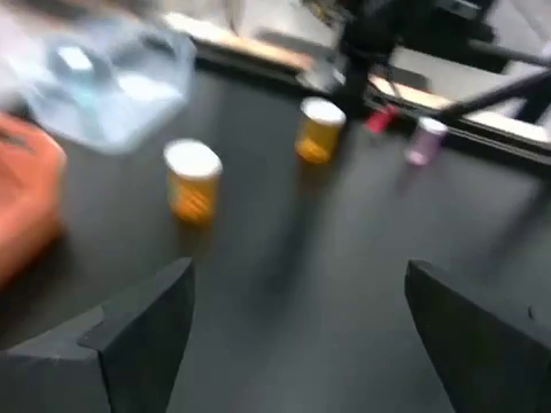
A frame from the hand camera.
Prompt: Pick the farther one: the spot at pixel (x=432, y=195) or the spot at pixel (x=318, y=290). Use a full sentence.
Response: In this photo, of the spot at pixel (x=432, y=195) and the spot at pixel (x=318, y=290), the more distant one is the spot at pixel (x=432, y=195).

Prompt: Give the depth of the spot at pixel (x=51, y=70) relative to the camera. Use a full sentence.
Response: The picture puts the spot at pixel (x=51, y=70) at a depth of 0.461 metres.

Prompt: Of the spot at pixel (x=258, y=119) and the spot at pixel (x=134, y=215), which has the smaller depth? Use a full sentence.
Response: Measured from the camera, the closer of the spot at pixel (x=258, y=119) and the spot at pixel (x=134, y=215) is the spot at pixel (x=134, y=215).

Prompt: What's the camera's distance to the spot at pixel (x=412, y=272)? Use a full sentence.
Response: The distance between the camera and the spot at pixel (x=412, y=272) comes out to 0.105 metres.

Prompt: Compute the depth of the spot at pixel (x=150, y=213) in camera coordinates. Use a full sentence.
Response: The spot at pixel (x=150, y=213) is at a depth of 0.377 metres.

